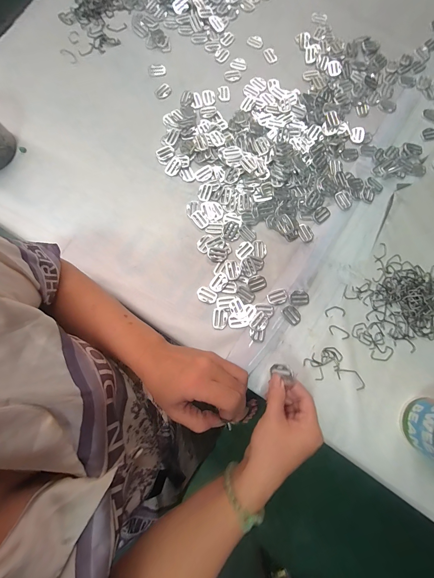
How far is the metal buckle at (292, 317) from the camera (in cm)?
42.1
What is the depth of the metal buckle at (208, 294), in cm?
42.2
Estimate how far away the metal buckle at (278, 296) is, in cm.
42.4
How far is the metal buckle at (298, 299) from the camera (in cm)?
42.5
